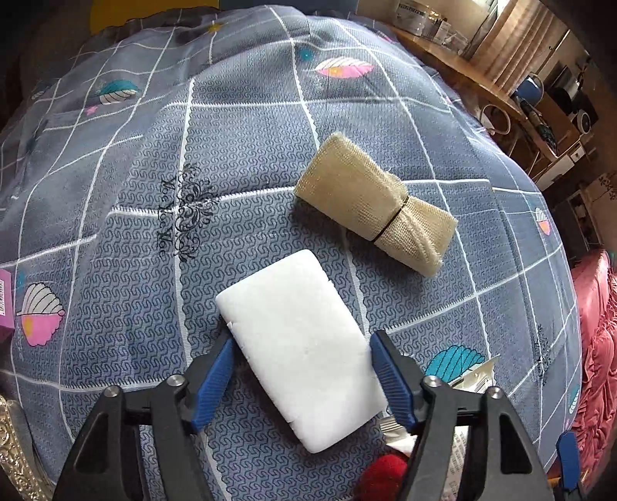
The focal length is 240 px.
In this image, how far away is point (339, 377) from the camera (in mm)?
108

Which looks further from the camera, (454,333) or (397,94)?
(397,94)

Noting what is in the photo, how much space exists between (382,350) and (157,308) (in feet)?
0.40

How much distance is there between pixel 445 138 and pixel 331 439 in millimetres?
286

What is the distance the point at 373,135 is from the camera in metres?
0.18

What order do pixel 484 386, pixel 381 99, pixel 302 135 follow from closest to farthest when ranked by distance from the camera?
pixel 484 386 < pixel 302 135 < pixel 381 99

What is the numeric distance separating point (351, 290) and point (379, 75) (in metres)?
0.24

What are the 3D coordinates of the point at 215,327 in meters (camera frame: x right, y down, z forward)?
(-0.048, 0.032, 0.121)

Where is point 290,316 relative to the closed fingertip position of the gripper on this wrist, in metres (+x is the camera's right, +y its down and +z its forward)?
(-0.006, -0.012, -0.017)

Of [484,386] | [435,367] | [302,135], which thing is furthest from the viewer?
[302,135]

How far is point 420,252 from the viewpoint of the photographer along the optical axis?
13.3 centimetres

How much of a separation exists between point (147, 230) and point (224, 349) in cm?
9.3

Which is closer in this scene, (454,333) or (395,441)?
(395,441)

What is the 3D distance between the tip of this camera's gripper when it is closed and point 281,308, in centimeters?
2.5

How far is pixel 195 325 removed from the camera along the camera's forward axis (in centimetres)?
11.9

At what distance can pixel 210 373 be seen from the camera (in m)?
0.08

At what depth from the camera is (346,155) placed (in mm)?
123

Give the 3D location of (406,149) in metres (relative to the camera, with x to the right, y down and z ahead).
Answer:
(0.094, -0.109, 0.181)

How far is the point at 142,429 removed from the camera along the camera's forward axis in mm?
91

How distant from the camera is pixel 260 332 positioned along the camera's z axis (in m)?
0.11

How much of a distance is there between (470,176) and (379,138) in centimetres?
10.9

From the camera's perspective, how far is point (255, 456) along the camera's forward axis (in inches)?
3.94

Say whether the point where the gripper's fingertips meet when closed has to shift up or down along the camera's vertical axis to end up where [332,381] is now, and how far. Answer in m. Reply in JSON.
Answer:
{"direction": "down", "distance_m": 0.020}

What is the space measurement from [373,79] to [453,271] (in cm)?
21.6

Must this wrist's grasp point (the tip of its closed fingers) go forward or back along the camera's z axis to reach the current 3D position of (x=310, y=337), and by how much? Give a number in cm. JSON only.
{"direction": "back", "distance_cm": 1.9}

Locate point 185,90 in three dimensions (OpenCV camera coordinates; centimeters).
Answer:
(-10.9, -16.6, 15.4)

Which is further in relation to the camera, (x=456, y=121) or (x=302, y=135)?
(x=456, y=121)
